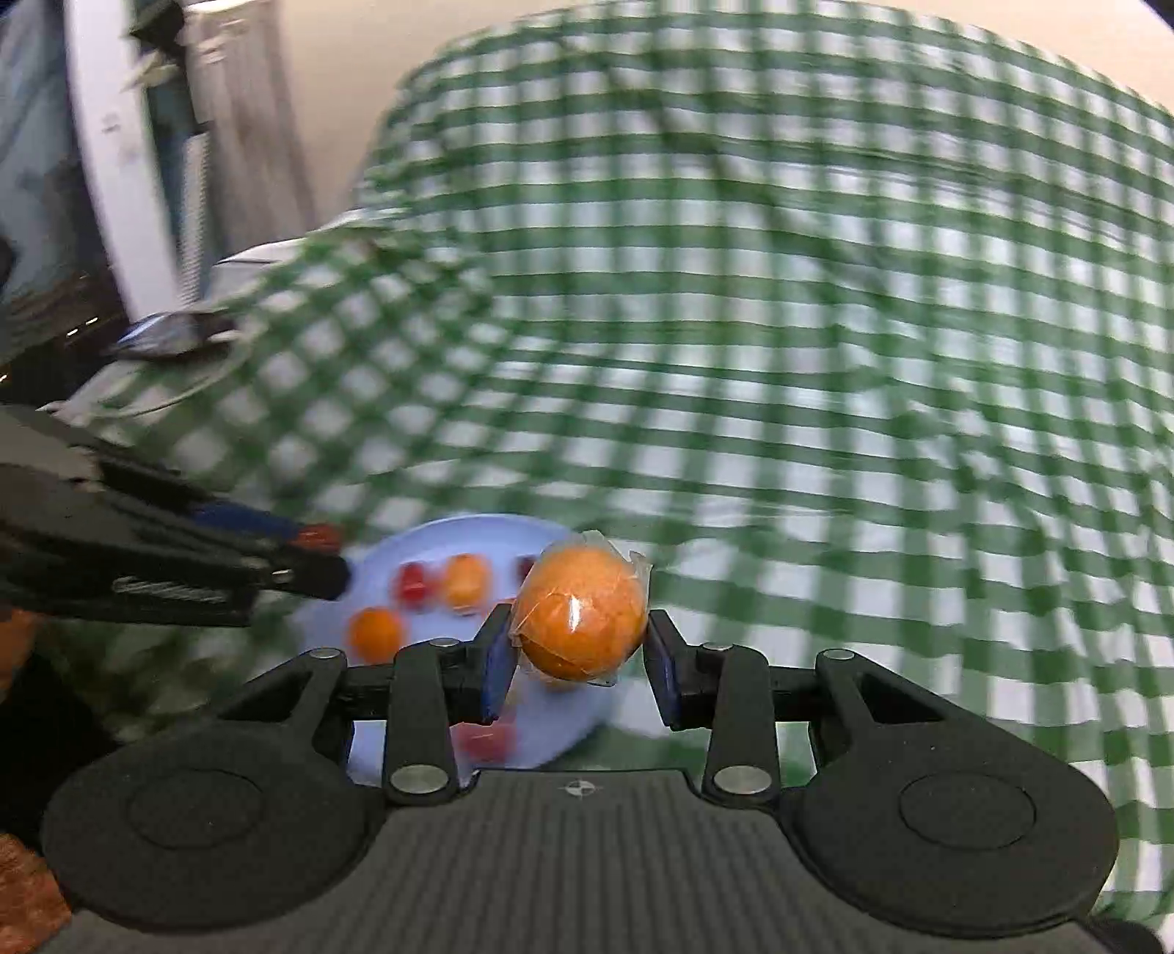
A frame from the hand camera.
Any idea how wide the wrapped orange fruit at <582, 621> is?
33 millimetres
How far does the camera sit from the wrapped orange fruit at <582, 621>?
126 millimetres
